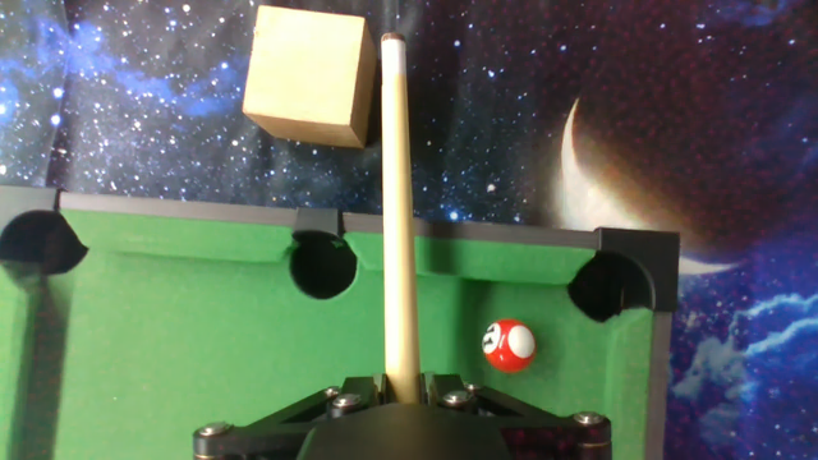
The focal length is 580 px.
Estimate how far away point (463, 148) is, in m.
0.355
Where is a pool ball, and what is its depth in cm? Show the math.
Pixel: (509, 346)
Opposite edges: (482, 346), (534, 346)
Apparent span = 534 - 482 = 52 px
Physical span ≈ 2.4 cm
Depth = focal length * physical span / apparent span = 580 * 2.4 / 52 = 26.8 cm
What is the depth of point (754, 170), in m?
0.345
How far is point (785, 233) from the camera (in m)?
0.341
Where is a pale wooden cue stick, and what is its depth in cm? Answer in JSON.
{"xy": [401, 355], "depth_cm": 16.7}
